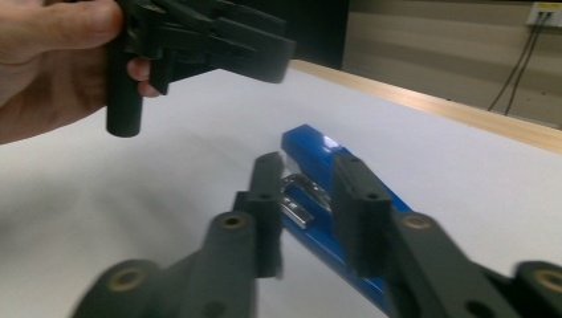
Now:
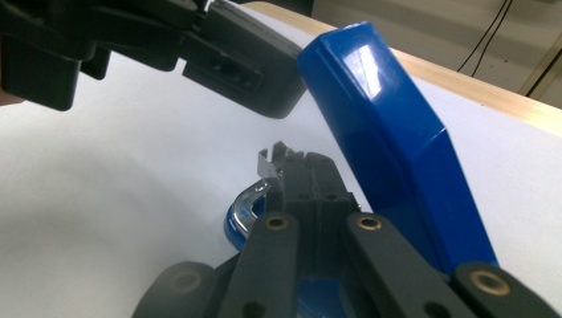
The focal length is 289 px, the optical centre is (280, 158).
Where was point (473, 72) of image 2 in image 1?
[507, 108]
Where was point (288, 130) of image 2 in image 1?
hidden
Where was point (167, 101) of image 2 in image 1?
[225, 134]
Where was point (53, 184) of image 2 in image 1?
[157, 185]
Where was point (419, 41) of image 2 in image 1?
[448, 81]
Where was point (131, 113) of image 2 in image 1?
[201, 142]
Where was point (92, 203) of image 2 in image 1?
[181, 194]
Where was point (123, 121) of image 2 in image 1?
[197, 147]
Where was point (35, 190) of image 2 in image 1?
[147, 188]
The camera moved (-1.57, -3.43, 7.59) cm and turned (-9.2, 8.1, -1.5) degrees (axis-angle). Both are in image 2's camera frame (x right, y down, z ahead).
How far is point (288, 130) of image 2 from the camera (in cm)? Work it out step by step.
In image 1: hidden, so can't triangulate
Depth by eye ≈ 20.8 cm
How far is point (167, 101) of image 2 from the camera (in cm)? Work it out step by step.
In image 1: (225, 134)
Lens distortion: small
With the camera's turn undone = (225, 134) rotated by (9.2, -8.1, 1.5) degrees = (180, 82)
Shift in y = 82 - 101 = -19 px
Pixels from centre = 82 - 158 = -76 px
Depth = (focal length · move down - pixels from centre · move ahead) / shift = (289 · (-3.43) - (-76) · 7.59) / (-19) = (-991.27 - (-576.84)) / (-19) = -414.43 / (-19) = 21.8 cm
